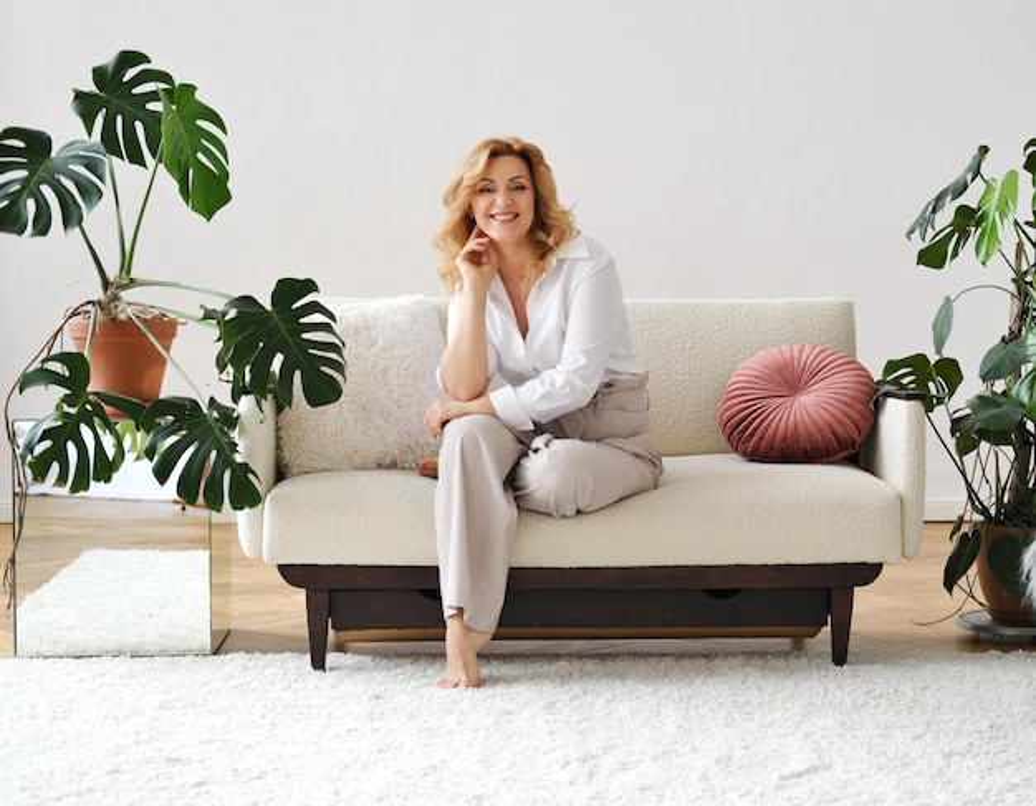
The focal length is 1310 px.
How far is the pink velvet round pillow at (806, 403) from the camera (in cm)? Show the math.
Opposite edges: (717, 409), (875, 409)
Actual size ≈ 38.5 cm
Apparent size = 875 - 717 = 158 px
Depth = focal length * actual size / apparent size = 1310 * 38.5 / 158 = 319.2 cm
